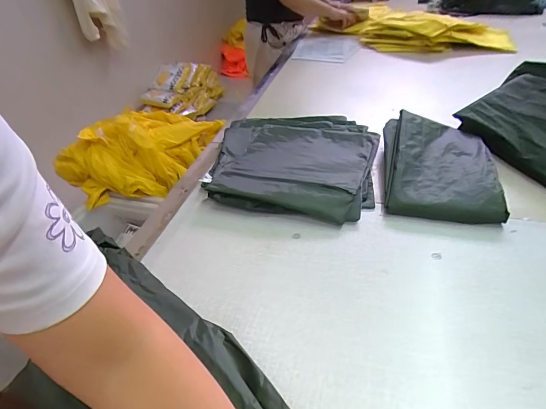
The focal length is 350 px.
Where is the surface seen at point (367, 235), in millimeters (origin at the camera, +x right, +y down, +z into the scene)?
(157, 52, 586)

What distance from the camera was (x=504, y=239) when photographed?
569 mm

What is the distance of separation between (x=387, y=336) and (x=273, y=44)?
1288 mm

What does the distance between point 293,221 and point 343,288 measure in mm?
161

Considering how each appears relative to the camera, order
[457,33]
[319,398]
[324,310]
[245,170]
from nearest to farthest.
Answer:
[319,398], [324,310], [245,170], [457,33]

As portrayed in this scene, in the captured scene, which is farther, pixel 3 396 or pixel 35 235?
pixel 3 396

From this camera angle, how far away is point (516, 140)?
72.0cm

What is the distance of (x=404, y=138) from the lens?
0.72m

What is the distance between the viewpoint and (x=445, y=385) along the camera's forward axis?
1.284ft

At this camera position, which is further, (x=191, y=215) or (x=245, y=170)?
(x=245, y=170)

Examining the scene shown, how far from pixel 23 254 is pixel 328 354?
13.63 inches

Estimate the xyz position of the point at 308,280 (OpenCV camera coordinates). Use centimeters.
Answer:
(5.2, 11.2, 51.5)

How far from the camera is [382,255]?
1.792 feet

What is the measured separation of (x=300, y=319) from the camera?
0.47m

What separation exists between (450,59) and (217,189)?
1113 millimetres

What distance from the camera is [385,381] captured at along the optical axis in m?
0.40

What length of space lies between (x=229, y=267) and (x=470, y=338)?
1.103 ft

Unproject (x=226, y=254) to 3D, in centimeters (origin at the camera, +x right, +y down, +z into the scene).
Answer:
(-7.6, 8.2, 56.9)

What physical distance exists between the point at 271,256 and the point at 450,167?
390mm

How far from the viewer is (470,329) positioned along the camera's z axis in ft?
1.45

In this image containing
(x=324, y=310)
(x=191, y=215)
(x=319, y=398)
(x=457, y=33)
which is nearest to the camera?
(x=319, y=398)

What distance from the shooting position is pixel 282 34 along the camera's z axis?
1396 millimetres

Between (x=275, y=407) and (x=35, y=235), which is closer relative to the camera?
(x=35, y=235)
